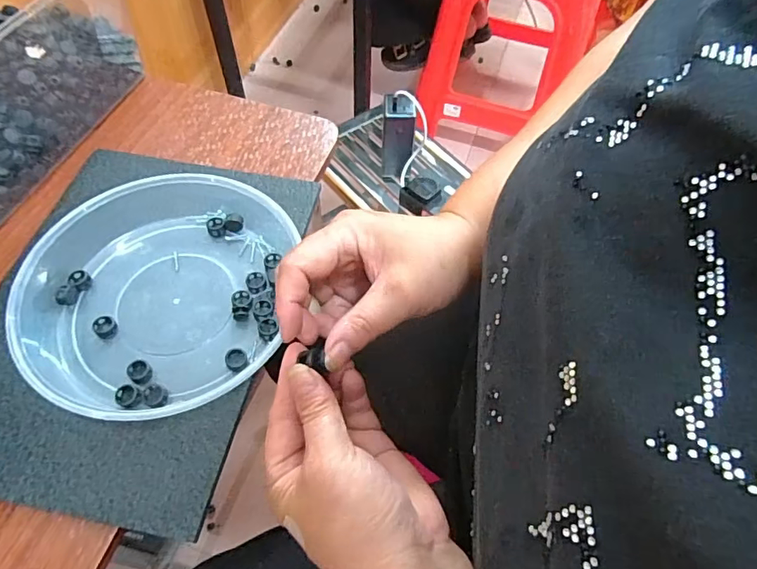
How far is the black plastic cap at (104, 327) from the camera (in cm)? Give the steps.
Endpoints: (92, 327), (117, 327)
Physical size ≈ 2.2 cm
Size in pixels = 117 - 92 = 25 px
Focal length ≈ 500 px
Distance from the camera = focal length · physical size / size in pixels = 500 · 2.2 / 25 = 44.0 cm
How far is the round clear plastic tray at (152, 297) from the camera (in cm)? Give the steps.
Endpoints: (7, 297), (273, 297)
Physical size ≈ 22.5 cm
Size in pixels = 273 - 7 = 266 px
Distance from the camera = focal length · physical size / size in pixels = 500 · 22.5 / 266 = 42.3 cm
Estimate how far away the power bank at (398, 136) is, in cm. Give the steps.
Endpoints: (400, 94), (397, 179)
Physical size ≈ 12.4 cm
Size in pixels = √((400 - 397)² + (179 - 94)²) = 85 px
Distance from the camera = focal length · physical size / size in pixels = 500 · 12.4 / 85 = 72.9 cm
